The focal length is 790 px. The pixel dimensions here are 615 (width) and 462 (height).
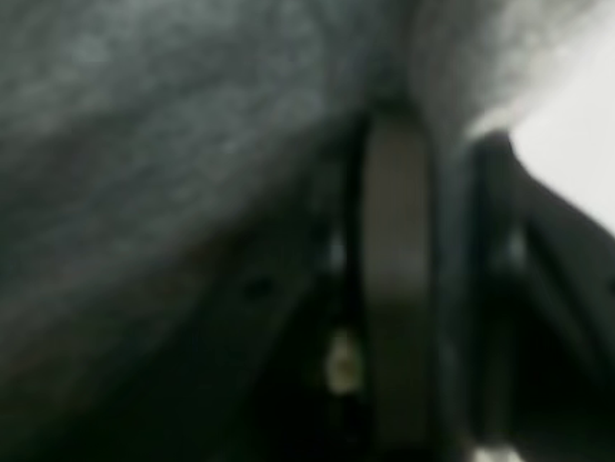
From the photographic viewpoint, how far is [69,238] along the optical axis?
10.2 centimetres

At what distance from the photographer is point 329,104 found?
99mm

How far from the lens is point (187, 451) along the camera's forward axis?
0.06m

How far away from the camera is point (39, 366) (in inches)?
3.98

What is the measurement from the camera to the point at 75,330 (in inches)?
3.97

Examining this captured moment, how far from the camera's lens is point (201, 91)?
0.10m

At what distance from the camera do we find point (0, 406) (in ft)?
0.33

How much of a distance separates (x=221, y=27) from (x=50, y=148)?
26 millimetres

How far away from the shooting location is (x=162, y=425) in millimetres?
66

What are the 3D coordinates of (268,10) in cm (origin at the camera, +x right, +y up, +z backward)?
(-0.5, 2.8, -10.2)

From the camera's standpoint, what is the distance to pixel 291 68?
0.330ft

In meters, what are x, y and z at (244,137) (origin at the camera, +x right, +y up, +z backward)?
(-0.007, 0.012, -0.100)

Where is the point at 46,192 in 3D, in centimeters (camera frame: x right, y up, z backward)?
(-3.1, 0.5, -10.3)
